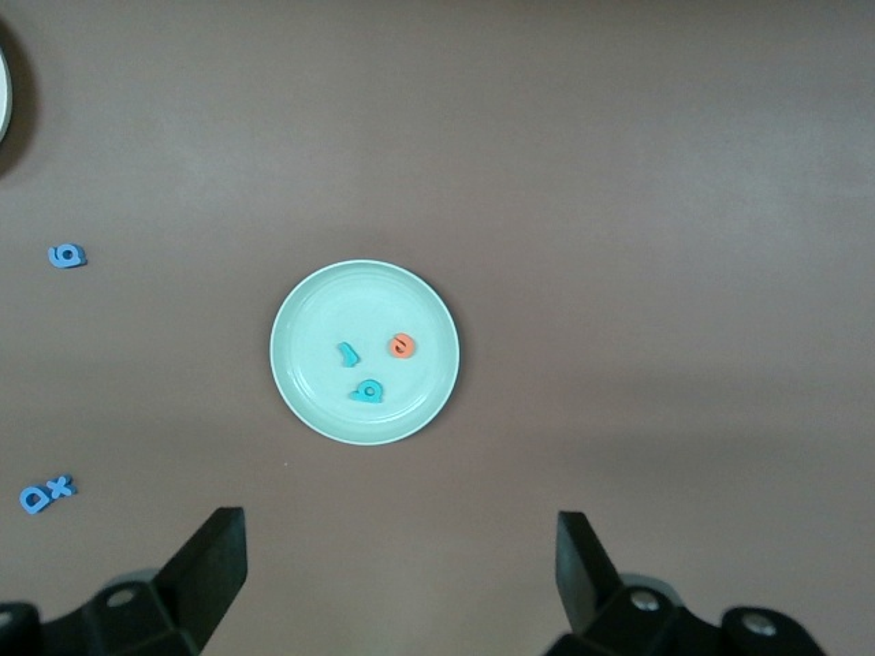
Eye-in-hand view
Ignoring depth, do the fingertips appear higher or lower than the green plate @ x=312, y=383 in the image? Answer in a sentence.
The fingertips are lower in the image.
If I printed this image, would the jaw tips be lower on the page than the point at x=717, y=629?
No.
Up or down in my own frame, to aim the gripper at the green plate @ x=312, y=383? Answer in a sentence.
Go down.
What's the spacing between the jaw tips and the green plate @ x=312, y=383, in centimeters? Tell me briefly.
Looks like 43.7 cm.
